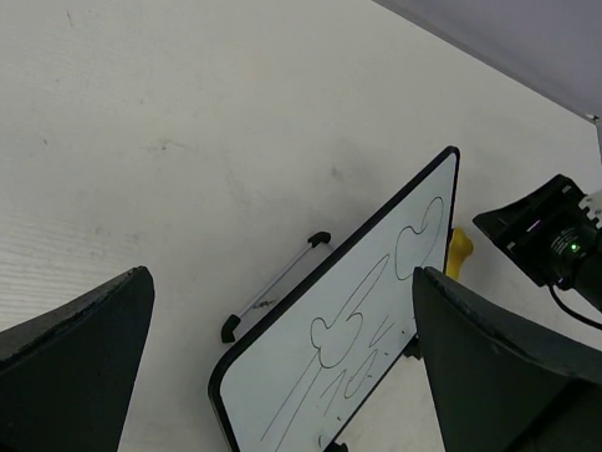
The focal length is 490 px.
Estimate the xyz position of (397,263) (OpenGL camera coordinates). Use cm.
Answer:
(8.0, -3.1, -40.9)

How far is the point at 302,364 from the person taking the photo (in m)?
0.339

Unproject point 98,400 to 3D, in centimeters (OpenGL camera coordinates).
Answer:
(-4.7, -4.0, -11.3)

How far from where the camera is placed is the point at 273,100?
514mm

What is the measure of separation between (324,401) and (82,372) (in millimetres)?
313

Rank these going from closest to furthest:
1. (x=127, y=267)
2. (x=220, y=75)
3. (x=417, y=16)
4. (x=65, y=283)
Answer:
1. (x=65, y=283)
2. (x=127, y=267)
3. (x=220, y=75)
4. (x=417, y=16)

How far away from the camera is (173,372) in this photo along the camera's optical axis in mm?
397

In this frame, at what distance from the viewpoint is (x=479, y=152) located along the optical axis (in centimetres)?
70.0

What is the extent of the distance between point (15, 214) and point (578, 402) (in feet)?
1.267

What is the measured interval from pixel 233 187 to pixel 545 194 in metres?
0.322

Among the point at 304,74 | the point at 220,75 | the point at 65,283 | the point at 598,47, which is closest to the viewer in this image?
the point at 65,283

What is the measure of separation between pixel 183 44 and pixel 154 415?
0.334 meters

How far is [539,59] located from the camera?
0.802 meters

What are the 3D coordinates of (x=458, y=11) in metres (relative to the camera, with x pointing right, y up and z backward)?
(0.230, 0.313, -0.709)

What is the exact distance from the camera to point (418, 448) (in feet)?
1.714

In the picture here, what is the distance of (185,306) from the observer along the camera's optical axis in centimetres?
41.5

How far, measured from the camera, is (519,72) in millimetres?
833

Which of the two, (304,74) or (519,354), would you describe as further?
(304,74)

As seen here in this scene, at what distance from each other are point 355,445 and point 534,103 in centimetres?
63.9

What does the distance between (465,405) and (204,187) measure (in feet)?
1.219

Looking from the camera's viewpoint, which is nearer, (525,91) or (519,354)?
(519,354)

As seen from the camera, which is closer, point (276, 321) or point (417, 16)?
point (276, 321)

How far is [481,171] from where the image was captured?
2.278ft
